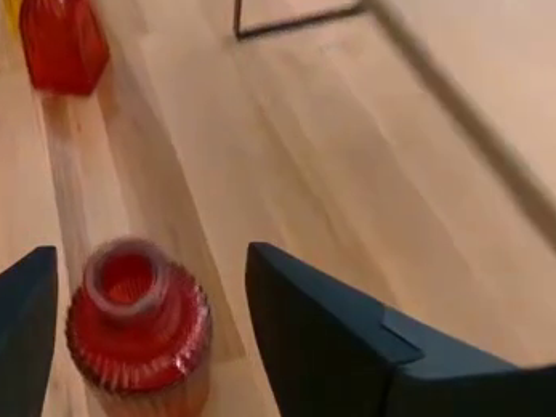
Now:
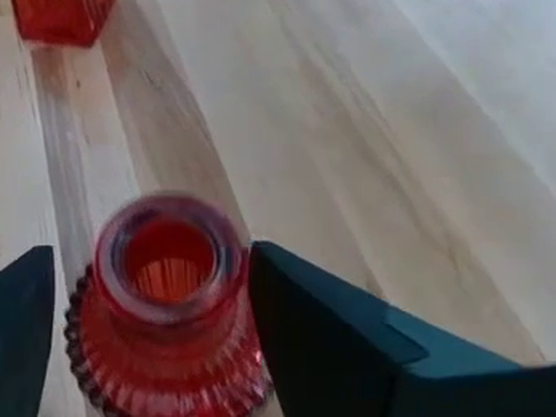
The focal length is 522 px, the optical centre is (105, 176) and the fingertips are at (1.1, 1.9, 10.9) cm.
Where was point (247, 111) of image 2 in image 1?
[211, 149]
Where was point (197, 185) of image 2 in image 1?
[170, 207]
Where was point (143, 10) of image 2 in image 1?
[132, 66]
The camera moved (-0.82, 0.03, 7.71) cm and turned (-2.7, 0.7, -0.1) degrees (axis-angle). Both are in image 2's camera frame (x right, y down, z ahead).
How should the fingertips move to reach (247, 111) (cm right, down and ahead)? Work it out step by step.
In image 1: (211, 149)
Lens distortion: small
Corrected for the turn = (211, 149) rotated by (2.7, -0.7, 0.1) degrees = (205, 125)
Disparity in x = 205 - 247 = -42 px
Pixels from centre = 205 - 105 = 100 px
Depth = (focal length * move right - pixels from centre * move ahead) / disparity = (522 * (-0.82) - 100 * 7.71) / (-42) = (-428.04 - 771) / (-42) = -1199.04 / (-42) = 28.5 cm
Right of the camera = (x - centre x) * depth / focal length = (247 - 105) * 28.5 / 522 = 7.8 cm
Down from the camera = (y - centre y) * depth / focal length = (111 - 176) * 28.5 / 522 = -3.5 cm
From the fingertips = (right, down, depth) - fingertips = (7.8, -3.5, 28.5) - (1.1, 1.9, 10.9) = (6.7, -5.4, 17.6) cm
Between the fingers? no
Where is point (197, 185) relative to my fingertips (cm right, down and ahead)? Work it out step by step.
In image 1: (170, 207)
Lens distortion: small
Corrected for the turn = (170, 207) rotated by (2.7, -0.7, 0.1) degrees = (163, 182)
Disparity in x = 163 - 197 = -34 px
Pixels from centre = 163 - 105 = 58 px
Depth = (focal length * move right - pixels from centre * move ahead) / disparity = (522 * (-0.82) - 58 * 7.71) / (-34) = (-428.04 - 447.18) / (-34) = -875.22 / (-34) = 25.7 cm
Right of the camera = (x - centre x) * depth / focal length = (197 - 105) * 25.7 / 522 = 4.5 cm
Down from the camera = (y - centre y) * depth / focal length = (185 - 176) * 25.7 / 522 = 0.4 cm
From the fingertips = (right, down, depth) - fingertips = (4.5, 0.4, 25.7) - (1.1, 1.9, 10.9) = (3.4, -1.5, 14.8) cm
Between the fingers? no
